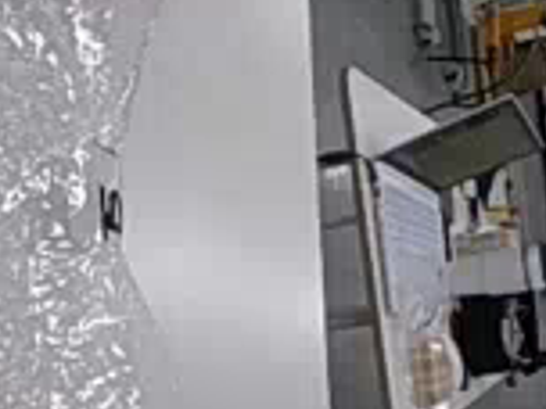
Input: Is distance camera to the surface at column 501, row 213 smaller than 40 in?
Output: No
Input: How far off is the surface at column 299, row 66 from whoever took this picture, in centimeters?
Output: Approximately 71.9 cm
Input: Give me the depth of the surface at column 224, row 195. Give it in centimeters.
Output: Approximately 55.9 cm
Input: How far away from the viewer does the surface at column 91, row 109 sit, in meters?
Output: Approximately 0.403 m
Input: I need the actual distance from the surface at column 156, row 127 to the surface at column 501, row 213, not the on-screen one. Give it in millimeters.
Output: Approximately 1580 mm
